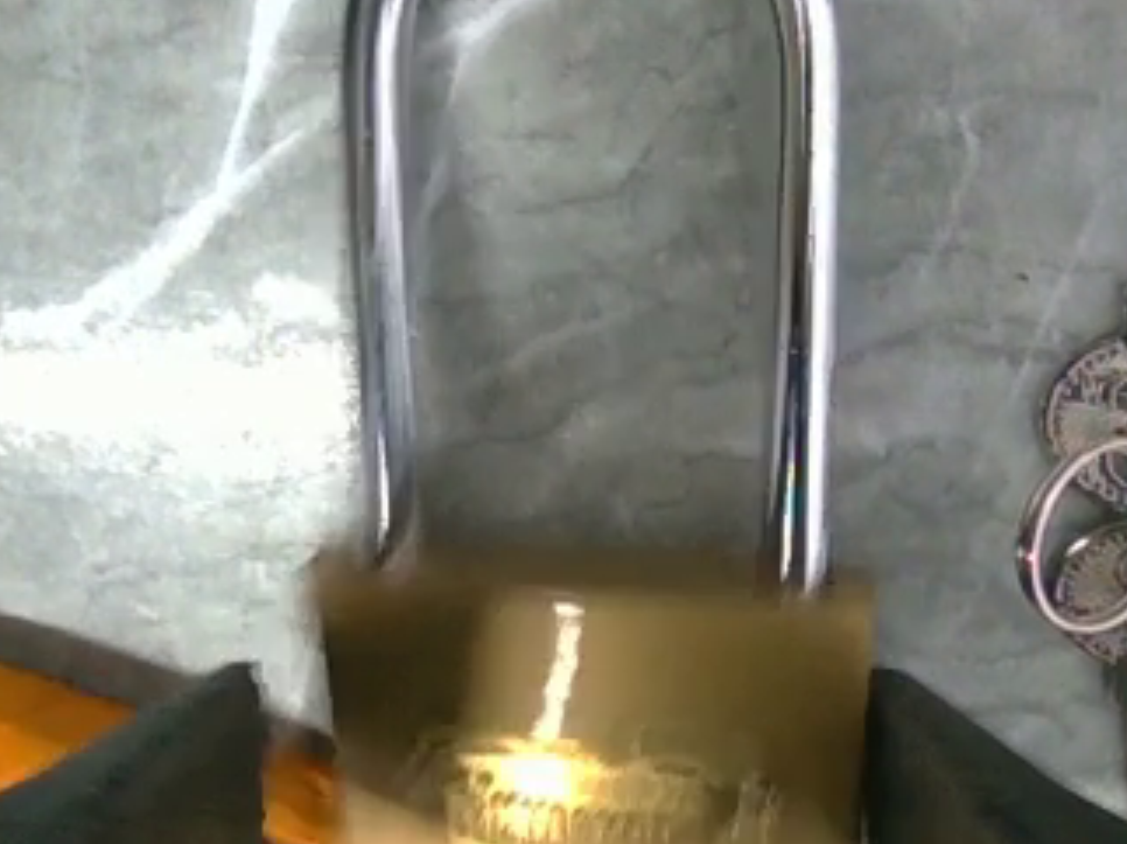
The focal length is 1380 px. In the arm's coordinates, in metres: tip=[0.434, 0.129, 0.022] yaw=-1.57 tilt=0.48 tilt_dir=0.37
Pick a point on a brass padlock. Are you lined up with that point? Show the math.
Brass padlock: at (596, 747)
Where the gripper would land: (561, 692)
Error right in the image ≈ 0.007 m
Error up in the image ≈ 0.003 m
Image right, in the arm's axes = (cos(yaw), sin(yaw)) = (cos(-1.57), sin(-1.57)) = (0.001, -1.000)
Image up, in the arm's axes = (-sin(yaw), cos(yaw)) = (1.000, 0.001)
Move = error right * image right + error up * image up = 0.007 * (0.001, -1.000) + 0.003 * (1.000, 0.001) = (0.003, -0.007) m
Target = tip + move = (0.434, 0.129) + (0.003, -0.007) = (0.437, 0.122) m
Length of the move = sqrt(0.003^2 + (-0.007)^2) = 0.008 m
Lined up (within 0.02 m)? 0.008 < 0.02, so yes
